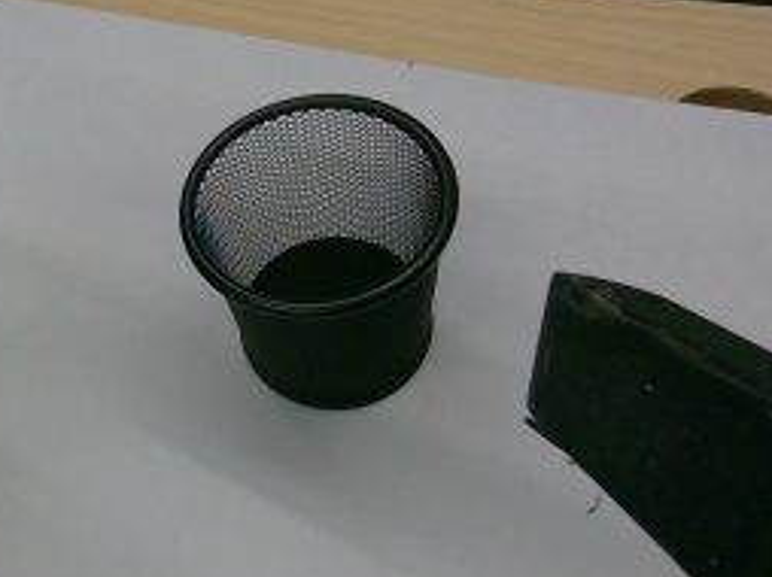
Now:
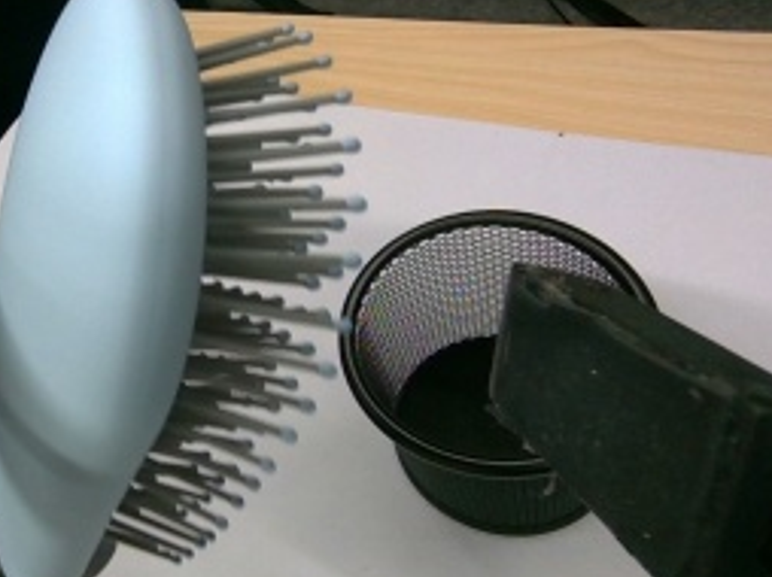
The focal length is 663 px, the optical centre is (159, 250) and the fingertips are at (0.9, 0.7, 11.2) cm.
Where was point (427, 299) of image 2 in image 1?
[273, 187]
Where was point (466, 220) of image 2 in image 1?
[311, 102]
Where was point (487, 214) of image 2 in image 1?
[331, 97]
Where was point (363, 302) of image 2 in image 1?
[205, 177]
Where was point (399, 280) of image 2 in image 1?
[244, 162]
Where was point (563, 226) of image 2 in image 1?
[400, 113]
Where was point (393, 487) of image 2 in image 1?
[234, 371]
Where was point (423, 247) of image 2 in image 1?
[266, 129]
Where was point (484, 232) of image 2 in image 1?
[327, 115]
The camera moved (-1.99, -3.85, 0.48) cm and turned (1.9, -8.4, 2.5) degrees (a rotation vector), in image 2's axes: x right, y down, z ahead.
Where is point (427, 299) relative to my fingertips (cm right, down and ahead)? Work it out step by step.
Match in image 1: (273, 187)
Lens distortion: small
Corrected for the turn = (273, 187) rotated by (-1.9, 8.4, -2.5) degrees = (373, 200)
Disparity in y = 200 - 299 = -99 px
Pixels from centre = 200 - 250 = -50 px
Depth = (focal length * move down - pixels from centre * move ahead) / disparity = (663 * (-3.85) - (-50) * 0.48) / (-99) = (-2552.55 - (-24)) / (-99) = -2528.55 / (-99) = 25.5 cm
Right of the camera = (x - centre x) * depth / focal length = (427 - 159) * 25.5 / 663 = 10.3 cm
Down from the camera = (y - centre y) * depth / focal length = (299 - 250) * 25.5 / 663 = 1.9 cm
Offset = (right, down, depth) - fingertips = (10.3, 1.9, 25.5) - (0.9, 0.7, 11.2) = (9.4, 1.2, 14.3) cm
Between the fingers? no
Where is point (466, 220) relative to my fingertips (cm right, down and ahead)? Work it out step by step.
Match in image 1: (311, 102)
Lens distortion: small
Corrected for the turn = (311, 102) rotated by (-1.9, 8.4, -2.5) degrees = (410, 110)
Disparity in y = 110 - 220 = -110 px
Pixels from centre = 110 - 250 = -140 px
Depth = (focal length * move down - pixels from centre * move ahead) / disparity = (663 * (-3.85) - (-140) * 0.48) / (-110) = (-2552.55 - (-67.2)) / (-110) = -2485.35 / (-110) = 22.6 cm
Right of the camera = (x - centre x) * depth / focal length = (466 - 159) * 22.6 / 663 = 10.5 cm
Down from the camera = (y - centre y) * depth / focal length = (220 - 250) * 22.6 / 663 = -1.0 cm
Offset = (right, down, depth) - fingertips = (10.5, -1.0, 22.6) - (0.9, 0.7, 11.2) = (9.6, -1.7, 11.4) cm
Between the fingers? no
